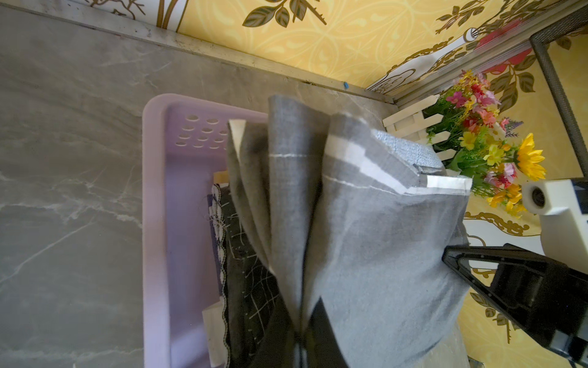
> What distance separates point (128, 103) from point (254, 46), in mm? A rough figure will do.
188
> What distance separates point (200, 330) from point (145, 175), in mm? A rough figure will do.
144
> What distance separates point (315, 294) from point (465, 120), in mm? A rough figure will do.
468
> Estimate depth: point (315, 294). Measure in mm. A rough figure will do.
75
> From this vantage point, how far off is point (128, 103), in mm? A rough figure will do.
189
